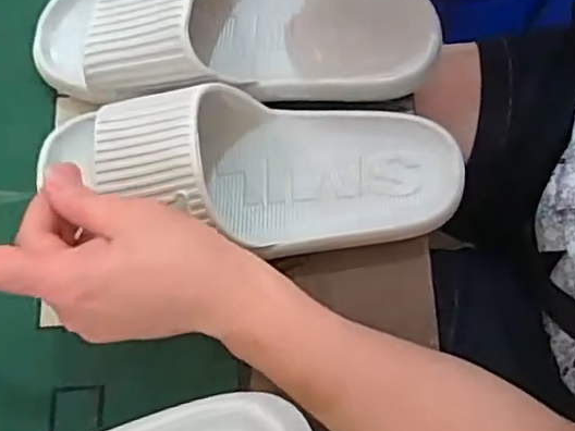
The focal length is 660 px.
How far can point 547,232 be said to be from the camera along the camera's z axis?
45.8 centimetres

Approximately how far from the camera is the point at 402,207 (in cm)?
39.5

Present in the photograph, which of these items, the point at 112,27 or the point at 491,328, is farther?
the point at 491,328

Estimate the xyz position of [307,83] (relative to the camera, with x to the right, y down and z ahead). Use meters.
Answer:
(0.013, -0.084, 0.415)

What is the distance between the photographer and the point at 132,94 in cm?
42.5

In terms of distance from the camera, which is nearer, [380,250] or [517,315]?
[380,250]

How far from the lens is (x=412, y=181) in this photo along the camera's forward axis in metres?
0.400

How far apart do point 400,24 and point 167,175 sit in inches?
7.09

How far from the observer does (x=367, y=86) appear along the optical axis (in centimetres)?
41.3

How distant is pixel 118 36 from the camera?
1.346ft

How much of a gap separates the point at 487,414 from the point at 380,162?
15.9cm

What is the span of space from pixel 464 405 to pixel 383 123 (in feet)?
0.567

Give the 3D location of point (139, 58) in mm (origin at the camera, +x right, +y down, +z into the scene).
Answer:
(-88, -95, 405)

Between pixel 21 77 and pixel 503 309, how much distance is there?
0.418 m

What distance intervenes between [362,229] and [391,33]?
0.133m

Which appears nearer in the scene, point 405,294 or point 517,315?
point 405,294

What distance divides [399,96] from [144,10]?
166mm

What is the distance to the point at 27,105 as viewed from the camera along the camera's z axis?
515mm

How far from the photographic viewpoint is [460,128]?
479mm

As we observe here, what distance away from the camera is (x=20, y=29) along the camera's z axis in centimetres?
51.4

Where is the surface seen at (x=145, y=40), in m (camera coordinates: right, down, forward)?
(-0.084, -0.105, 0.401)
